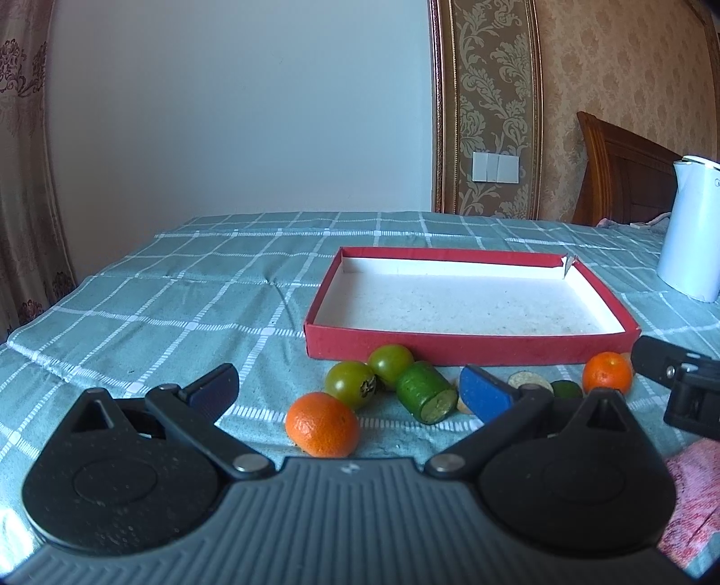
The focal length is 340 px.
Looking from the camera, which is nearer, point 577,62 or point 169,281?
point 169,281

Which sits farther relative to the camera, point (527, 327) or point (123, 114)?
point (123, 114)

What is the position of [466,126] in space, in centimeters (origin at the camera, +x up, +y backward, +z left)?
(45.4, -84.6, -33.6)

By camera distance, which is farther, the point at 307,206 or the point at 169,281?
the point at 307,206

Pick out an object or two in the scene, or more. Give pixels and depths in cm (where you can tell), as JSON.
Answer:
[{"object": "shallow red tray", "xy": [468, 348], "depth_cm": 24.5}, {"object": "pink cloth", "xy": [695, 499]}, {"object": "white electric kettle", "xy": [690, 229]}, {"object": "green cut cylinder", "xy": [425, 398], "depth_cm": 19.6}]

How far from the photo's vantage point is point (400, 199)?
943 mm

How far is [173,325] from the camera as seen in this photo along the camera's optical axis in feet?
1.061

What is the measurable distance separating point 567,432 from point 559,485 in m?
0.020

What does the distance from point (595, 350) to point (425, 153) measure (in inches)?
30.85

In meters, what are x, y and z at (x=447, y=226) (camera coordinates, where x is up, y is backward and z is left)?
(0.115, -0.634, -0.191)

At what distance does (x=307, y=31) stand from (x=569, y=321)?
36.66 inches

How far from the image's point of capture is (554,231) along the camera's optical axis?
0.618 meters

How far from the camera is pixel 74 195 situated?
0.782 metres

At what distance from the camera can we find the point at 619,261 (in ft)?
1.542

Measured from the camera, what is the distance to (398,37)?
0.749 metres

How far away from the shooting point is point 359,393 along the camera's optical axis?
0.209 metres

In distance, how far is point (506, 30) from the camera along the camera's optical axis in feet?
2.401

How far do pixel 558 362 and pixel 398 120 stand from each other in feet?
2.646
